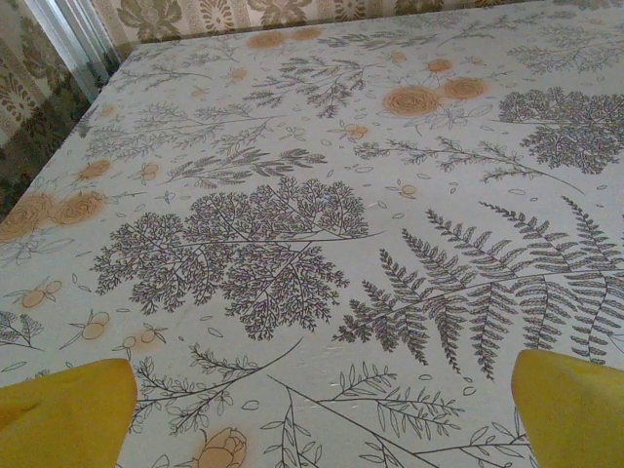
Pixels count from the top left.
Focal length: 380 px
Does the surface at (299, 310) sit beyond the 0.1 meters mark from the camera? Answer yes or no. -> Yes.
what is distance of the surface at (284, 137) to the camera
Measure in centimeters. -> 27.0 centimeters.
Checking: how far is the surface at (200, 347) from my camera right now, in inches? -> 6.9 inches.
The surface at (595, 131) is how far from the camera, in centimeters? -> 23.4 centimeters.
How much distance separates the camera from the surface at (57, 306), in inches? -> 7.9 inches.
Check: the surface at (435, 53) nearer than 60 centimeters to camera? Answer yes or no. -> Yes.
